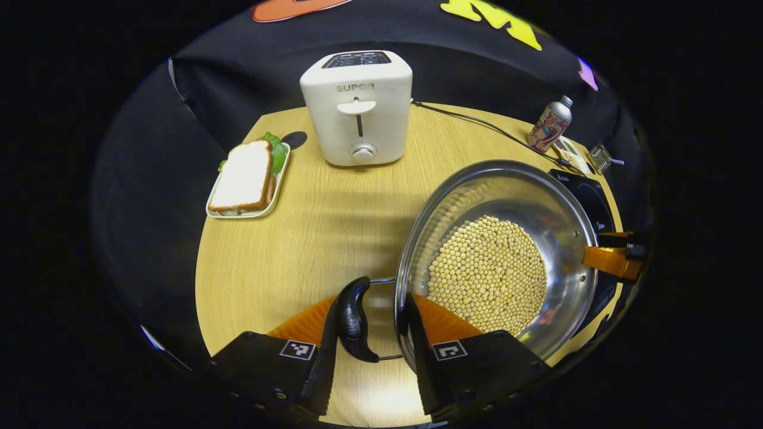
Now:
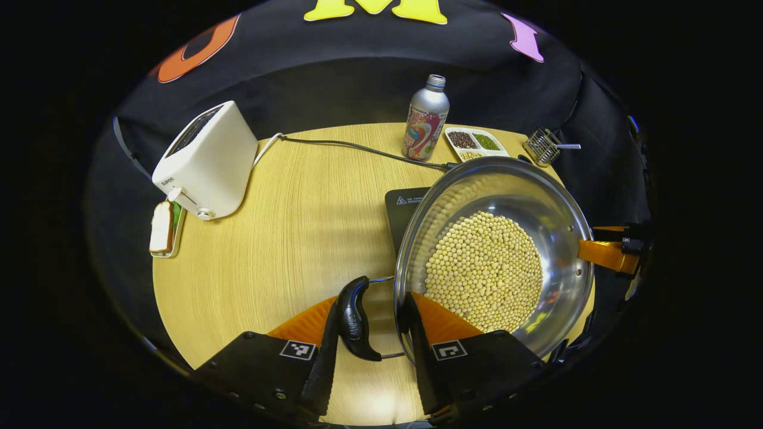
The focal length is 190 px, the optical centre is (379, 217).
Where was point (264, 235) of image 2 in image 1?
hidden
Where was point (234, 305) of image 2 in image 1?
hidden
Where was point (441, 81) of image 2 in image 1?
[569, 100]
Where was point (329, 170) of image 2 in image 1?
[484, 143]
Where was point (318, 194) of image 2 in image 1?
hidden
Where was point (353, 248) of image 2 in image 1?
hidden
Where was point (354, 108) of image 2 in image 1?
[475, 95]
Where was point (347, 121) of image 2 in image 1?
[467, 105]
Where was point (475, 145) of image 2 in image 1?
[566, 149]
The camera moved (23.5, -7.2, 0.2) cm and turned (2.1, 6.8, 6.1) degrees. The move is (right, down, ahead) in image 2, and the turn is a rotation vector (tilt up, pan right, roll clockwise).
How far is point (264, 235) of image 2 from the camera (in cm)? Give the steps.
In image 1: hidden, so can't triangulate
Depth by eye ≈ 25.9 cm
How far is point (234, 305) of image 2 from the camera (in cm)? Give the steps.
In image 1: hidden, so can't triangulate
Depth by eye ≈ 19.8 cm
